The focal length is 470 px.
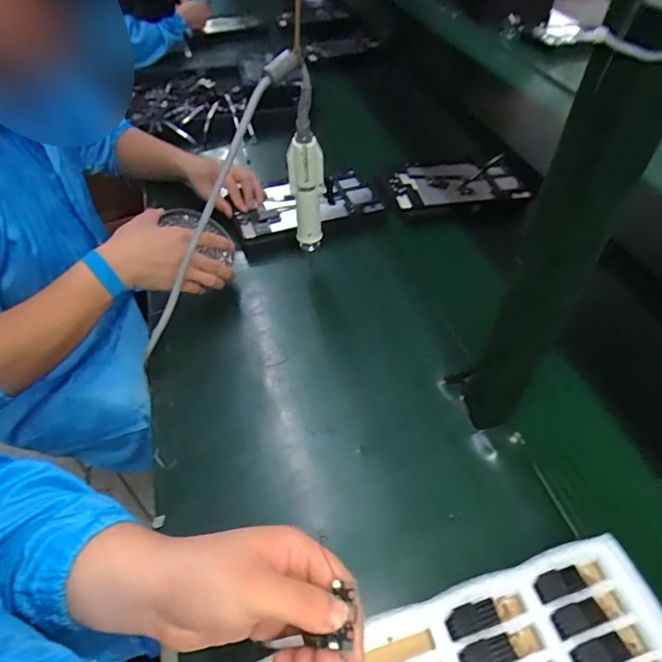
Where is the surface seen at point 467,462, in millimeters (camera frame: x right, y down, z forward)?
(150, 144, 511)

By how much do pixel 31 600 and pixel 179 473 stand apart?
0.640 feet

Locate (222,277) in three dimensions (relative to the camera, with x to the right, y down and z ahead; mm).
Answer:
(-149, -74, 639)

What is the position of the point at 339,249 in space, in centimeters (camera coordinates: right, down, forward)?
(1.4, -13.5, 76.9)

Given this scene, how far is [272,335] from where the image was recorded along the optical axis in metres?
0.628

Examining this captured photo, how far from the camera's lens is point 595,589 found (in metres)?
0.373

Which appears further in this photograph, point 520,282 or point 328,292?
point 328,292

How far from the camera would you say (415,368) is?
591mm

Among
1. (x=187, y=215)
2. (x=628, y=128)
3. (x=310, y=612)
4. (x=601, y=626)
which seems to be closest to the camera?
(x=310, y=612)

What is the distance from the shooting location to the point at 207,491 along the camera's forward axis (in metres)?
0.478

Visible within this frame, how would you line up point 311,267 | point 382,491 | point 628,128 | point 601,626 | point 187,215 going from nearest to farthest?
point 628,128, point 601,626, point 382,491, point 187,215, point 311,267

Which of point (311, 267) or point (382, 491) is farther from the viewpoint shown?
point (311, 267)

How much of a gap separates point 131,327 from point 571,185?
656 millimetres

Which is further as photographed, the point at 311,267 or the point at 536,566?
the point at 311,267

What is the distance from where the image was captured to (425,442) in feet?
1.728

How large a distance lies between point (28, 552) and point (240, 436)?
240 millimetres

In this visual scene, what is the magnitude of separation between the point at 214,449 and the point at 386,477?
7.50 inches

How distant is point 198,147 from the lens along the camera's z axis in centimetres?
102.4

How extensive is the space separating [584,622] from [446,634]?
10.7 centimetres

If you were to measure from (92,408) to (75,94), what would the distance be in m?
0.471

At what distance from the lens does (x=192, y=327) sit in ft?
2.051

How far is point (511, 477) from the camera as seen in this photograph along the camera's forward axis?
0.499 m

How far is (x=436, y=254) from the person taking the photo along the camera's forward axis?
803 millimetres
